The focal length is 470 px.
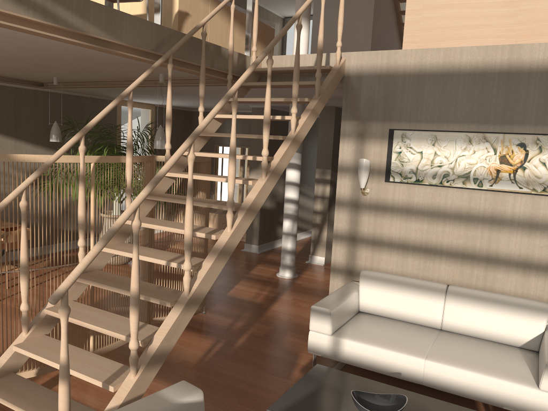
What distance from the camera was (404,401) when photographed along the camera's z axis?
2.67 metres

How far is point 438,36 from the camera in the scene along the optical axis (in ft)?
14.0

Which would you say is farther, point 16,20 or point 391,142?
point 391,142

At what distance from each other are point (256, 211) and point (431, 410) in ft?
5.48

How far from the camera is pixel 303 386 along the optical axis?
2.98 m

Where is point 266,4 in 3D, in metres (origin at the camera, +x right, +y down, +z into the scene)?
(-0.17, -4.80, 11.30)

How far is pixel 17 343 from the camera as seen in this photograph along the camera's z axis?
293 cm

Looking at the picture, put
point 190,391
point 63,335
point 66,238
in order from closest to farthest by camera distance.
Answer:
point 63,335
point 190,391
point 66,238

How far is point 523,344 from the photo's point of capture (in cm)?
351

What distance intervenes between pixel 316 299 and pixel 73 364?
3.37 m

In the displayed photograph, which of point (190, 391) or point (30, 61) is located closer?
point (190, 391)

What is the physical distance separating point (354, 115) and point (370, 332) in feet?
6.64

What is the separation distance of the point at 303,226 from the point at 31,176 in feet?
22.2

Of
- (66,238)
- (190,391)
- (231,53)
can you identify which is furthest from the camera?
(66,238)

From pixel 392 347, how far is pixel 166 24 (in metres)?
4.33

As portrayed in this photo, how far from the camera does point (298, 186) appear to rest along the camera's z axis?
20.9 ft

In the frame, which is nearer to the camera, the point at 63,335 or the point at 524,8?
the point at 63,335

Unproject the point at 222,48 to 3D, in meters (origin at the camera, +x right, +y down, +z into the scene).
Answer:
(-0.50, -1.52, 4.58)

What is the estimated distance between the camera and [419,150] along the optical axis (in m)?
4.24

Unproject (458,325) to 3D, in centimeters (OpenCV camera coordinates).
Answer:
(145, 94, 373)

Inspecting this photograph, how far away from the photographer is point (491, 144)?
395 cm

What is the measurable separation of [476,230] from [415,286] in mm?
744

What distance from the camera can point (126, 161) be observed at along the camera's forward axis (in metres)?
3.54
